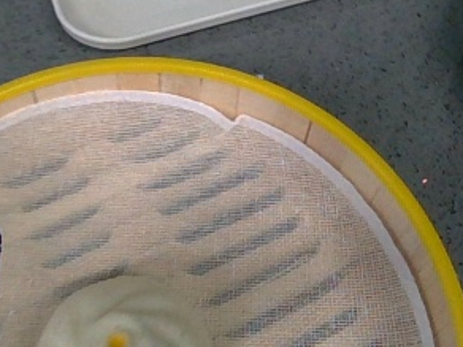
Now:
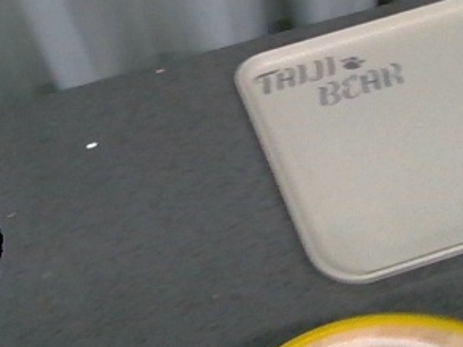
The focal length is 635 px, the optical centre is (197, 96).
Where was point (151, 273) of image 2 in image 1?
out of view
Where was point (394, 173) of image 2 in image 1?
out of view
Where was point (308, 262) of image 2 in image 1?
[58, 26]
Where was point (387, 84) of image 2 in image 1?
out of view
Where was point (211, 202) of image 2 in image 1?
out of view
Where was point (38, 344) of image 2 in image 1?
out of view
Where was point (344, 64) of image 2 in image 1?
out of view
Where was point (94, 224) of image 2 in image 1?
out of view
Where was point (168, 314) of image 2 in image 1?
out of view
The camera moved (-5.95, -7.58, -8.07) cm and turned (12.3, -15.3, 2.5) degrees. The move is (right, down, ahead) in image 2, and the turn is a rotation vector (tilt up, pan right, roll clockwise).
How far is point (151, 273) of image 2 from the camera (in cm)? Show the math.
Same point in image 1: out of view, so can't triangulate
Estimated depth ≈ 46.7 cm
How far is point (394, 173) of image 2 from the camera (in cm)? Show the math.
Same point in image 1: out of view, so can't triangulate
Estimated depth ≈ 48.6 cm
